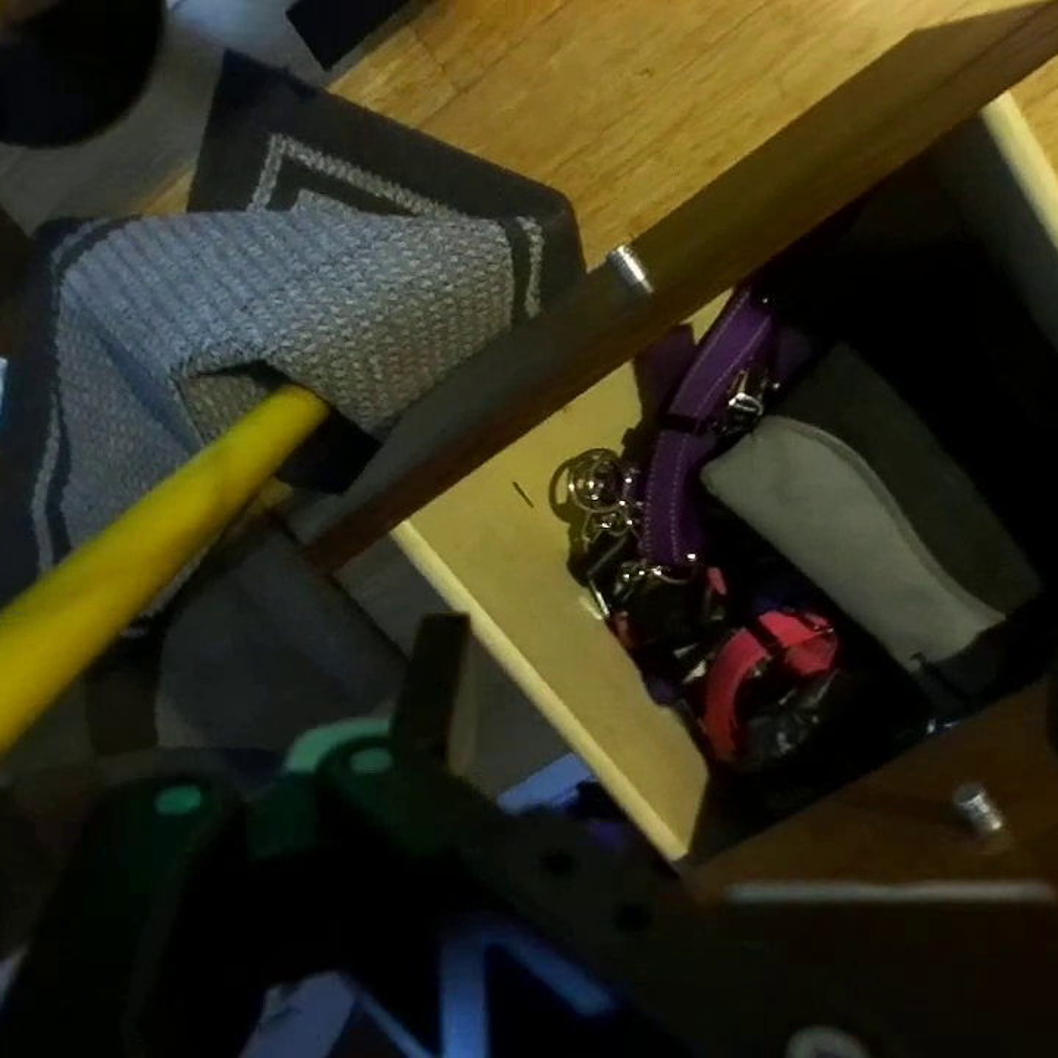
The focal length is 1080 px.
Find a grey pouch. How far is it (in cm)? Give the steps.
Location: (842, 482)
Endpoints: (773, 411), (1016, 665)
Size in the image = √((1016 - 773)² + (665 - 411)²) = 352 px
True size ≈ 18.1 cm
Depth = focal length × true size / size in the image = 1080 × 18.1 / 352 = 55.5 cm
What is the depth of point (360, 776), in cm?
11.2
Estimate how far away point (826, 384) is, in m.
0.536
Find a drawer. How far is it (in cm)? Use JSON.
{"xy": [529, 409], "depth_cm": 43.1}
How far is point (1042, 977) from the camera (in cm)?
8.6
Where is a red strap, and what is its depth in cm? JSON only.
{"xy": [804, 648], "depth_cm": 58.7}
